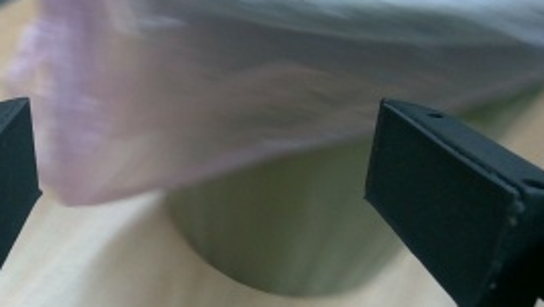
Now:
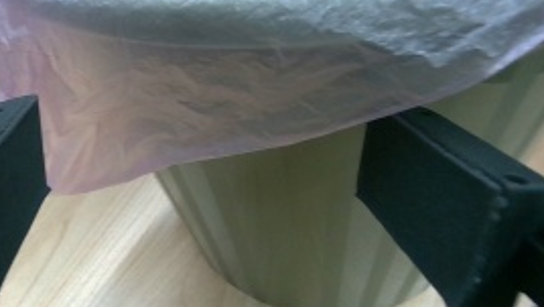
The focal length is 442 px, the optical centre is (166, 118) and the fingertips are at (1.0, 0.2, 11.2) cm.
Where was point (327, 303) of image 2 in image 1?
[297, 286]
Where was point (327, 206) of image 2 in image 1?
[326, 204]
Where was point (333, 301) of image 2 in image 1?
[303, 284]
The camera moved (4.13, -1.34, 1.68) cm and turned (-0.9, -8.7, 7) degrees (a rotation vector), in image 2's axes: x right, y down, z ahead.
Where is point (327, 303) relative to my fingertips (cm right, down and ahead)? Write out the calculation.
In image 1: (297, 286)
Lens distortion: small
With the camera's turn undone = (297, 286) rotated by (0.9, 8.7, -7) degrees = (394, 266)
Disparity in x = 394 - 327 = 67 px
Pixels from centre = 394 - 166 = 228 px
Depth = (focal length · move right - pixels from centre · move ahead) / disparity = (442 · 4.13 - 228 · 1.68) / 67 = (1825.46 - 383.04) / 67 = 1442.42 / 67 = 21.5 cm
Right of the camera = (x - centre x) · depth / focal length = (327 - 166) · 21.5 / 442 = 7.8 cm
Down from the camera = (y - centre y) · depth / focal length = (303 - 118) · 21.5 / 442 = 9.0 cm
Offset = (right, down, depth) - fingertips = (7.8, 9.0, 21.5) - (1.0, 0.2, 11.2) = (6.8, 8.8, 10.3) cm
If I closed now, would that point be between the fingertips? no
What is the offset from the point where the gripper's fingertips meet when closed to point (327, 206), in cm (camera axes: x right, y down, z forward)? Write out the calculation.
In image 1: (326, 204)
Lens distortion: small
With the camera's turn undone = (326, 204) rotated by (0.9, 8.7, -7) degrees = (416, 177)
Disparity in x = 416 - 327 = 89 px
Pixels from centre = 416 - 166 = 250 px
Depth = (focal length · move right - pixels from centre · move ahead) / disparity = (442 · 4.13 - 250 · 1.68) / 89 = (1825.46 - 420) / 89 = 1405.46 / 89 = 15.8 cm
Right of the camera = (x - centre x) · depth / focal length = (327 - 166) · 15.8 / 442 = 5.8 cm
Down from the camera = (y - centre y) · depth / focal length = (206 - 118) · 15.8 / 442 = 3.1 cm
Offset = (right, down, depth) - fingertips = (5.8, 3.1, 15.8) - (1.0, 0.2, 11.2) = (4.8, 2.9, 4.6) cm
If I closed now, would that point be between the fingertips? no
